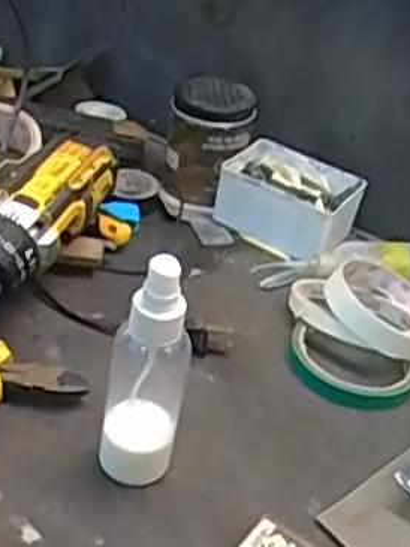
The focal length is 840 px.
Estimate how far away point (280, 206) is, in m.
0.680
